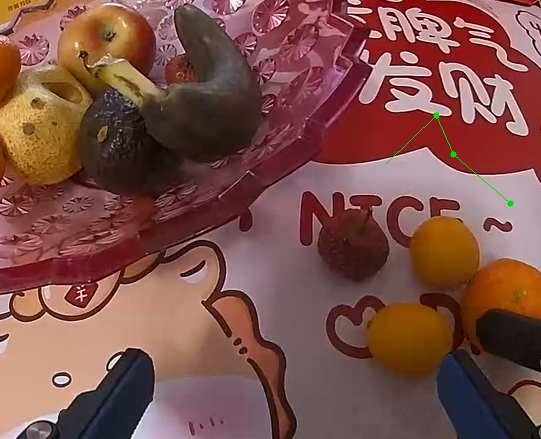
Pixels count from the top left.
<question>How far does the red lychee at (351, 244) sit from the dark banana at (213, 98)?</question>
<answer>82 millimeters</answer>
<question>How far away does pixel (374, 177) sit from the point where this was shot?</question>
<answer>206 millimeters</answer>
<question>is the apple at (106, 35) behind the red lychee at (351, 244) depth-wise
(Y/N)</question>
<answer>Y</answer>
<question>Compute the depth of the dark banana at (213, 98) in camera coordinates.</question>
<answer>140 millimeters</answer>
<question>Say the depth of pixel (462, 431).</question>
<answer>82 millimeters</answer>
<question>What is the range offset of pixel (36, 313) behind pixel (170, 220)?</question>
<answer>55 millimeters</answer>
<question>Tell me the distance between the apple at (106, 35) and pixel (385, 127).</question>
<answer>185 millimeters</answer>
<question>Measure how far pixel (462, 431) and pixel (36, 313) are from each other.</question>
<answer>197 millimeters</answer>
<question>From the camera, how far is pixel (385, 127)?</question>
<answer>226 millimeters</answer>
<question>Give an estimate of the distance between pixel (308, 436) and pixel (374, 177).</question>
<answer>139 millimeters</answer>
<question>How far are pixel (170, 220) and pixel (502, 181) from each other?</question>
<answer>200 millimeters</answer>
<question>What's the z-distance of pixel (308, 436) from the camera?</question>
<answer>138 millimeters</answer>
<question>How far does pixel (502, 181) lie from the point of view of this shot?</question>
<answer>205 millimeters</answer>
